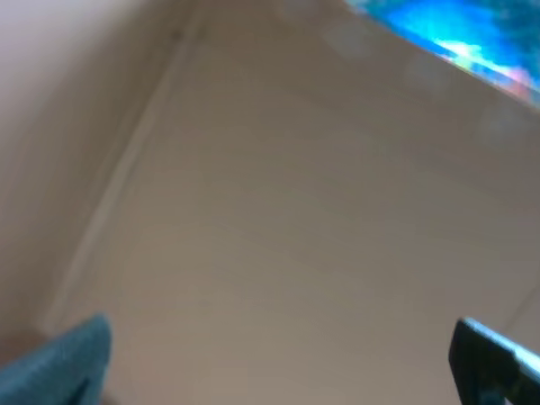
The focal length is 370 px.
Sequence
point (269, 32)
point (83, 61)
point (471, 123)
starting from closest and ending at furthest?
point (83, 61) → point (471, 123) → point (269, 32)

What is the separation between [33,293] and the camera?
679 millimetres

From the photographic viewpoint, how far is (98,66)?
1.695ft

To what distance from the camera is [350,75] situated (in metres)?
0.569

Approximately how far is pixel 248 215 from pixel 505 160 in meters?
0.405

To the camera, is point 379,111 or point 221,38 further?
point 221,38

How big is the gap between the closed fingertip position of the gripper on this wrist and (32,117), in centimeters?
50.7

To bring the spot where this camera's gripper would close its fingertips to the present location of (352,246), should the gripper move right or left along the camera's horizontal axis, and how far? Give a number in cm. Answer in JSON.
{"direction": "right", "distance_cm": 13.0}

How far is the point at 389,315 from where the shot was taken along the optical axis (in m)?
0.572

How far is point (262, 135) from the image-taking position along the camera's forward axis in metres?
0.602

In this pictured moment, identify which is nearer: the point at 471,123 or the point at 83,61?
the point at 83,61

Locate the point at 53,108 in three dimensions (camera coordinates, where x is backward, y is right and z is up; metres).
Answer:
(-0.489, -0.287, 0.125)

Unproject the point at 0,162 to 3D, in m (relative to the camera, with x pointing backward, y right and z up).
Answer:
(-0.476, -0.347, 0.052)

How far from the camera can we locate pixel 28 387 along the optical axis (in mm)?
67

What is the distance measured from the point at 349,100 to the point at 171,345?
1.703 ft

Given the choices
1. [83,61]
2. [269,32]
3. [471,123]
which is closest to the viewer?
[83,61]

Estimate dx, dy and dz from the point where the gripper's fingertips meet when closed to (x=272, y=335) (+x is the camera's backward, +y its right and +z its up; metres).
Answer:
(-0.519, 0.003, -0.190)

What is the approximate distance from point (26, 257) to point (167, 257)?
0.227 m

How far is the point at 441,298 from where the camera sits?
1.821 ft

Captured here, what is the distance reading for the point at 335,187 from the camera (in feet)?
1.906

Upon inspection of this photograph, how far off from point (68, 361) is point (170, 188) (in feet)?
1.910

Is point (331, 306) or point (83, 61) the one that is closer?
point (83, 61)

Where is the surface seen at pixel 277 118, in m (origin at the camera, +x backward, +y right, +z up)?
(-0.596, 0.013, 0.137)

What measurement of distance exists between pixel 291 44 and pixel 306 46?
0.079 ft

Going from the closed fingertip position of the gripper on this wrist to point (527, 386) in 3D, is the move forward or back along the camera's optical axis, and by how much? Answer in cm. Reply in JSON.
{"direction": "back", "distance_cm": 3.0}

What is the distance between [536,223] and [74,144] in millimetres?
699

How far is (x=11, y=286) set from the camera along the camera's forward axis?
625 millimetres
